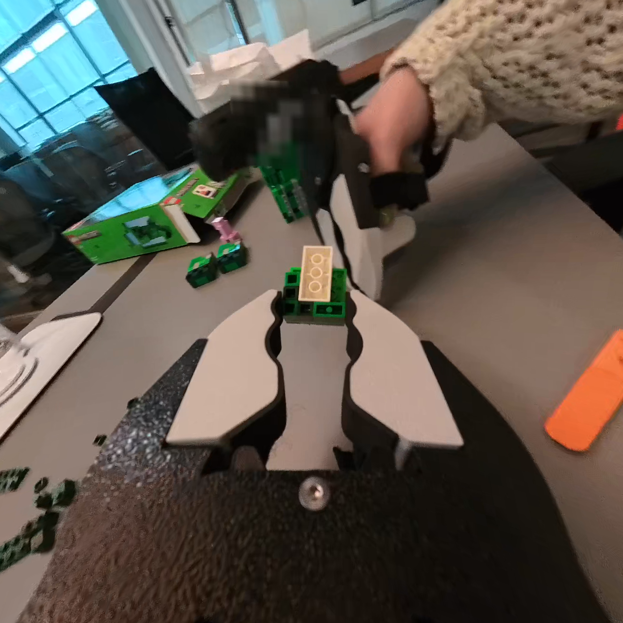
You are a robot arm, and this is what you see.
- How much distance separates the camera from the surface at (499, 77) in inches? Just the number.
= 7
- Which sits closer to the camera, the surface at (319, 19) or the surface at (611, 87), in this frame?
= surface at (611, 87)
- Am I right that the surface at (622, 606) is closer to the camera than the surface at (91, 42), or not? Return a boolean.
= True
